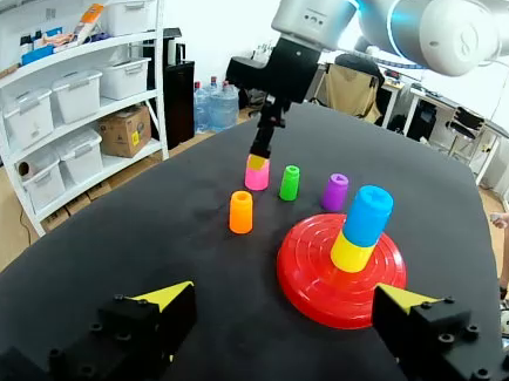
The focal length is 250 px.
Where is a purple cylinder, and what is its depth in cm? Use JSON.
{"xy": [336, 194], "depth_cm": 38.9}
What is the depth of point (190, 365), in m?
0.186
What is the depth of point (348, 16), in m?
0.239
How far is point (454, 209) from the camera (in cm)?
46.5
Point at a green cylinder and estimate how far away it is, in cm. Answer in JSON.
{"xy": [291, 176], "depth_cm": 38.7}
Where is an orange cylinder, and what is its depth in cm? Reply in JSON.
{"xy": [242, 202], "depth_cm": 31.2}
